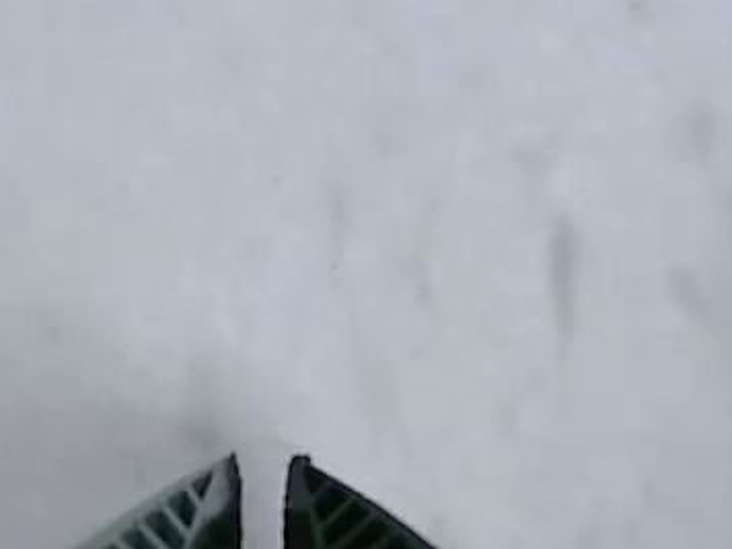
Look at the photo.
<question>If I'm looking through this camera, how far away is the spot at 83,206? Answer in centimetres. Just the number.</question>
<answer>12.8</answer>
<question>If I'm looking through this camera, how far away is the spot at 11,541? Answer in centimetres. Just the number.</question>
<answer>12.6</answer>
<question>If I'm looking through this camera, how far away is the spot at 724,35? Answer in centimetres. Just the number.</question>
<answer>13.4</answer>
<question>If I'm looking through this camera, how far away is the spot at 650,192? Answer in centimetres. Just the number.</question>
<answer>13.3</answer>
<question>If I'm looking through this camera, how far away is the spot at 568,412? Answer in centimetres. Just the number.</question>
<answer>13.2</answer>
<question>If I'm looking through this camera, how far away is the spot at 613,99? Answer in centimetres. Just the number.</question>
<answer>13.3</answer>
